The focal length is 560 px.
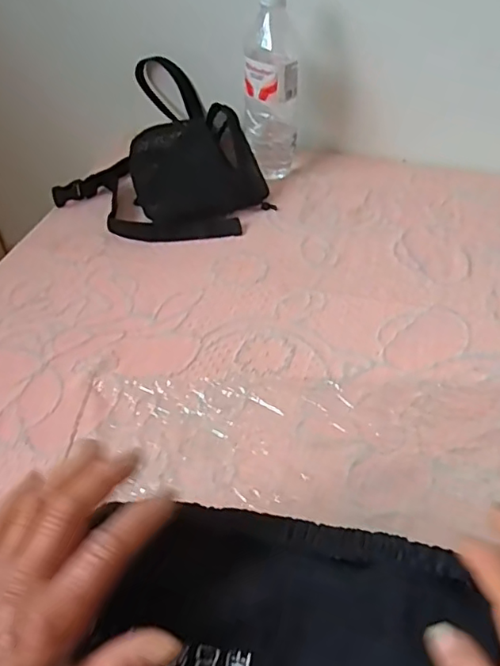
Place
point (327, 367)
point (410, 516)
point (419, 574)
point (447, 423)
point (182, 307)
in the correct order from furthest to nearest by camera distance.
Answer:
point (182, 307), point (327, 367), point (447, 423), point (410, 516), point (419, 574)

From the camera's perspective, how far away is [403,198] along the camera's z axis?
0.77 meters

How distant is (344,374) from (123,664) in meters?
0.34

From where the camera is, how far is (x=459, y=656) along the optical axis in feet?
0.74

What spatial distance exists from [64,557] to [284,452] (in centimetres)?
24.0

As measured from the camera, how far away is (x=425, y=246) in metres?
0.68

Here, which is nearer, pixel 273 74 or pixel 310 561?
pixel 310 561

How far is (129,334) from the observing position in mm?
579

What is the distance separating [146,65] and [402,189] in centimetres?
41.7

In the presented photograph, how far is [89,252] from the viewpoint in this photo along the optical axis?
2.232ft

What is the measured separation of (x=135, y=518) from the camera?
0.875 ft

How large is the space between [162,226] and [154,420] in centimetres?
29.5

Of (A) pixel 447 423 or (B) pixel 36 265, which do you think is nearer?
(A) pixel 447 423

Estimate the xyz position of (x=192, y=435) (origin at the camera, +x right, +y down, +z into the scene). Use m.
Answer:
(-0.050, 0.089, 0.485)

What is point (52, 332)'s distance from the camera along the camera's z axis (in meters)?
0.58

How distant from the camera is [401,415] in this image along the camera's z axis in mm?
493

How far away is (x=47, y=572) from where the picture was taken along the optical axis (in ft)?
0.83

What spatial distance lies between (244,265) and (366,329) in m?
0.17

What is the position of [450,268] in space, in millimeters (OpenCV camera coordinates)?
(234, -75, 649)

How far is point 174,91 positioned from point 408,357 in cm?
56.1

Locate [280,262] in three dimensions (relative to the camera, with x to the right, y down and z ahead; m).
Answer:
(0.036, -0.083, 0.666)

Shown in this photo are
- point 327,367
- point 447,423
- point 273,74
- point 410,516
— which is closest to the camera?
point 410,516

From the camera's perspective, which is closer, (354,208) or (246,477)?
(246,477)
